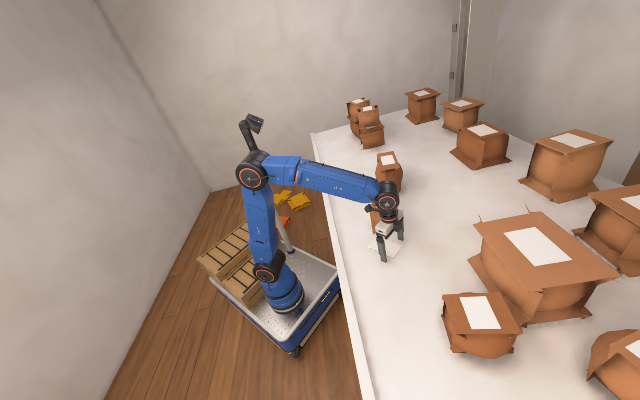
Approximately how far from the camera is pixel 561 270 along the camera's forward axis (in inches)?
24.64

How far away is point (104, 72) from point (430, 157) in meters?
2.844

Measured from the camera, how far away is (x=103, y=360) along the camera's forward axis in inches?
62.37

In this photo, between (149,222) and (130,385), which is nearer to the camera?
(130,385)

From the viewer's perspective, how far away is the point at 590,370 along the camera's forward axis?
22.26 inches

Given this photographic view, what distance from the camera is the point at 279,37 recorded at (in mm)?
2591

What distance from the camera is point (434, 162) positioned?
1492 mm

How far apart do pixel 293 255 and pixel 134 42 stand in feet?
8.952

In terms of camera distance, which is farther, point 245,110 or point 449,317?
point 245,110

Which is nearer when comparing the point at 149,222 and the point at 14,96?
the point at 14,96

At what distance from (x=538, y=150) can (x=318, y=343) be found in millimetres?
1506

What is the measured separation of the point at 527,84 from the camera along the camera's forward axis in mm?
2042

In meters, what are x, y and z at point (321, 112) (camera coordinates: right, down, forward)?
(0.019, -1.093, 3.062)

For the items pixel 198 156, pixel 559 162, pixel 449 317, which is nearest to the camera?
pixel 449 317

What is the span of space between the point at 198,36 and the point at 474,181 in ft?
9.438

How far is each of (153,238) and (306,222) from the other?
142.2 centimetres

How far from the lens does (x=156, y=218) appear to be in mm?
2366

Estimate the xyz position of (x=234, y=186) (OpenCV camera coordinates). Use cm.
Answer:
(-122.3, -19.3, 350.6)

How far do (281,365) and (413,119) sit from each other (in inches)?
79.72

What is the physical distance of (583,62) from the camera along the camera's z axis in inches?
63.01

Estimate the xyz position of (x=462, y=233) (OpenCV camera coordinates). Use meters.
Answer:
(0.591, 0.139, 1.017)

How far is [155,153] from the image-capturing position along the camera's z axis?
2592mm

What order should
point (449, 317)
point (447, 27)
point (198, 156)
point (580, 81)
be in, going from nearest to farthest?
point (449, 317)
point (580, 81)
point (447, 27)
point (198, 156)
